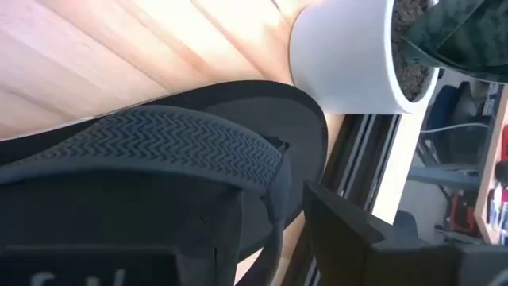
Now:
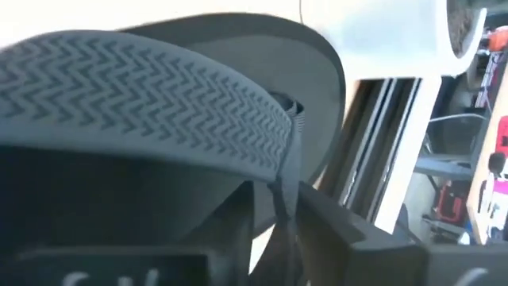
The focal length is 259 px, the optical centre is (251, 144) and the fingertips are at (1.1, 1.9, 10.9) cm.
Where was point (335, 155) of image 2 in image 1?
[325, 174]
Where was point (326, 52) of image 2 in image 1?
[308, 104]
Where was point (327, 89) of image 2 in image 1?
[312, 131]
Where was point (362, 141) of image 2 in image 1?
[348, 162]
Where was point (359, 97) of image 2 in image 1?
[345, 127]
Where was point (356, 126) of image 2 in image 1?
[343, 150]
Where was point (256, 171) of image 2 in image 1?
[251, 186]
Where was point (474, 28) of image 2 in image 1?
[431, 74]
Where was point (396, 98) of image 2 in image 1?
[378, 128]
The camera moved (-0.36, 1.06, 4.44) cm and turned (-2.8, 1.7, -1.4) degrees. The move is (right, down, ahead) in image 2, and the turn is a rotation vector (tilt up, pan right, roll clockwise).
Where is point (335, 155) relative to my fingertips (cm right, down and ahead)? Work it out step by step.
In image 1: (325, 174)
Lens distortion: small
Without the rotation = (325, 174) rotated by (2.8, -1.7, 1.4) degrees = (316, 163)
Parallax in x = 316 − 335 = -19 px
Pixels from centre = 316 − 251 = 65 px
Depth = (focal length × move right − pixels from centre × move ahead) / parallax = (259 × (-0.36) − 65 × 4.44) / (-19) = (-93.24 − 288.6) / (-19) = -381.84 / (-19) = 20.1 cm
Right of the camera = (x − centre x) × depth / focal length = (335 − 251) × 20.1 / 259 = 6.5 cm
Down from the camera = (y − centre y) × depth / focal length = (155 − 144) × 20.1 / 259 = 0.9 cm
Offset = (right, down, depth) − fingertips = (6.5, 0.9, 20.1) − (1.1, 1.9, 10.9) = (5.4, -1.0, 9.2) cm
Between the fingers? no
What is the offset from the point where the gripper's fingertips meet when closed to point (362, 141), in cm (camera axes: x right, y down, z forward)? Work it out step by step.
In image 1: (348, 162)
Lens distortion: small
Without the rotation = (348, 162) rotated by (2.8, -1.7, 1.4) degrees = (339, 151)
Parallax in x = 339 − 362 = -23 px
Pixels from centre = 339 − 251 = 88 px
Depth = (focal length × move right − pixels from centre × move ahead) / parallax = (259 × (-0.36) − 88 × 4.44) / (-23) = (-93.24 − 390.72) / (-23) = -483.96 / (-23) = 21.0 cm
Right of the camera = (x − centre x) × depth / focal length = (362 − 251) × 21.0 / 259 = 9.0 cm
Down from the camera = (y − centre y) × depth / focal length = (141 − 144) × 21.0 / 259 = -0.2 cm
Offset = (right, down, depth) − fingertips = (9.0, -0.2, 21.0) − (1.1, 1.9, 10.9) = (7.9, -2.1, 10.1) cm
Between the fingers? no
